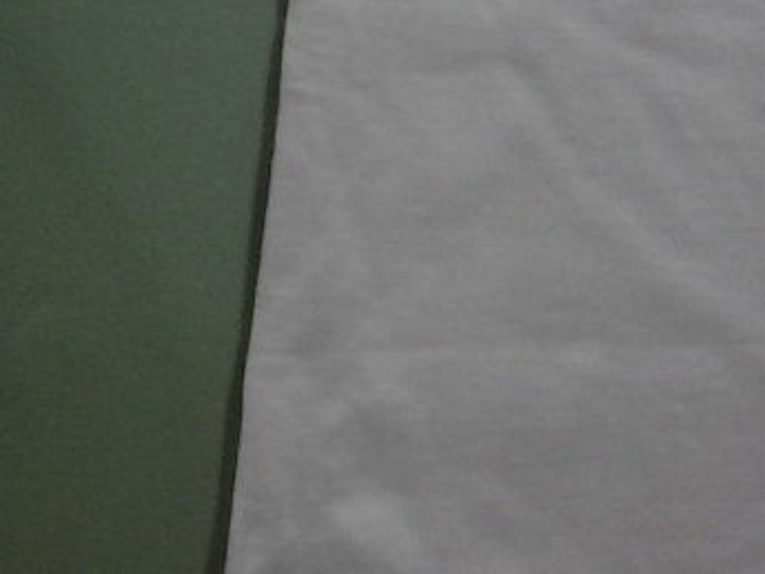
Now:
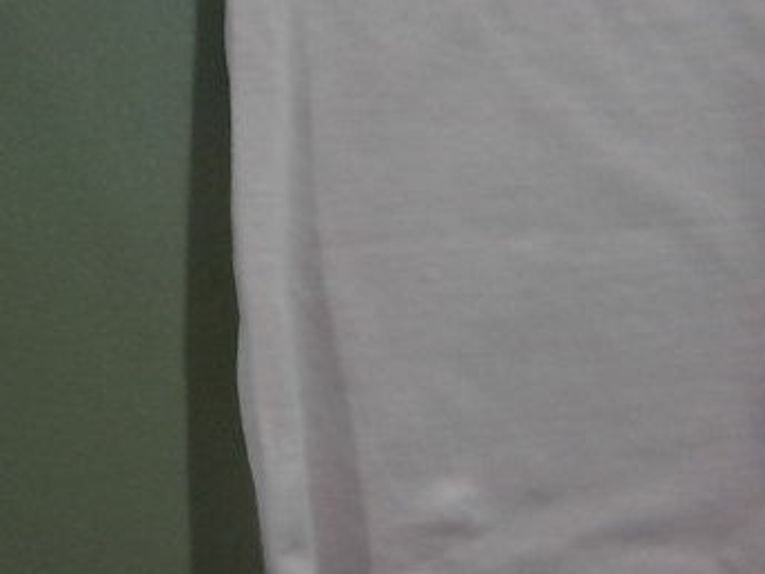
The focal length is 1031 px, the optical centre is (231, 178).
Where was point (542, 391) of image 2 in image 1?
[587, 504]
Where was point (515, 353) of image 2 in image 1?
[562, 465]
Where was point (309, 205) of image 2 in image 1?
[365, 309]
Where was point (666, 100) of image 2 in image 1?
[719, 219]
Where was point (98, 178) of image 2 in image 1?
[160, 274]
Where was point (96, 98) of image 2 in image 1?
[162, 195]
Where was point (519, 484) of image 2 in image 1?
out of view
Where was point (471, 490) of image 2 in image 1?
out of view
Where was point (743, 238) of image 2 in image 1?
out of view
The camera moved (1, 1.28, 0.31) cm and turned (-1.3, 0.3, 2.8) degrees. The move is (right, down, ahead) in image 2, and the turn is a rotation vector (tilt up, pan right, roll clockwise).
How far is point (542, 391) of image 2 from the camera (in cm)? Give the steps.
In image 1: (587, 504)
Lens distortion: small
Corrected for the turn = (587, 504) rotated by (1.3, -0.3, -2.8) degrees = (593, 460)
Shift in y = 460 - 391 = 69 px
Pixels from centre = 460 - 178 = 282 px
Depth = (focal length * move down - pixels from centre * move ahead) / shift = (1031 * 1.28 - 282 * 0.31) / 69 = (1319.68 - 87.42) / 69 = 1232.26 / 69 = 17.9 cm
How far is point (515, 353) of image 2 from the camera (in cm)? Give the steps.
In image 1: (562, 465)
Lens distortion: small
Corrected for the turn = (562, 465) rotated by (1.3, -0.3, -2.8) degrees = (567, 423)
Shift in y = 423 - 353 = 70 px
Pixels from centre = 423 - 178 = 245 px
Depth = (focal length * move down - pixels from centre * move ahead) / shift = (1031 * 1.28 - 245 * 0.31) / 70 = (1319.68 - 75.95) / 70 = 1243.73 / 70 = 17.8 cm
